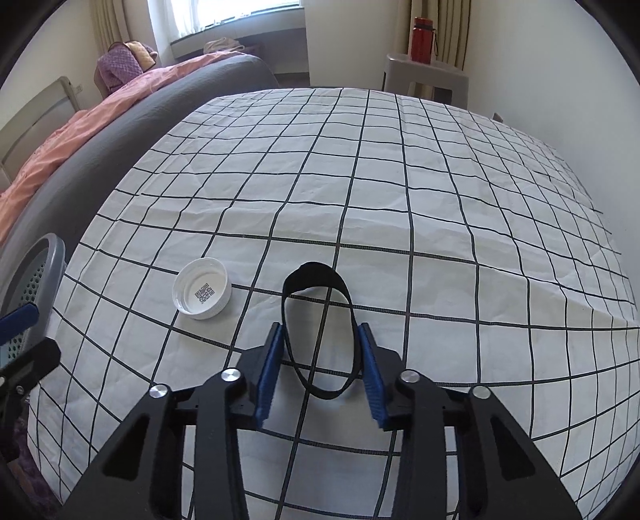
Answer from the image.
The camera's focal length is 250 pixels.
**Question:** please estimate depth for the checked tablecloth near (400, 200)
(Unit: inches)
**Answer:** 7.0 inches

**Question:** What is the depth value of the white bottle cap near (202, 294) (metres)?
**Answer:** 0.144 metres

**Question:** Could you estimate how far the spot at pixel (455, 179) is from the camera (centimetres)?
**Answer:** 19.5 centimetres

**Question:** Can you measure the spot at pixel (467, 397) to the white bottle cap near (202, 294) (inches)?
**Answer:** 5.9 inches

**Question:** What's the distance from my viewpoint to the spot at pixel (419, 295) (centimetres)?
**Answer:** 13.4 centimetres

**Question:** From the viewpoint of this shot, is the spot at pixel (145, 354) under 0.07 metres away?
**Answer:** no

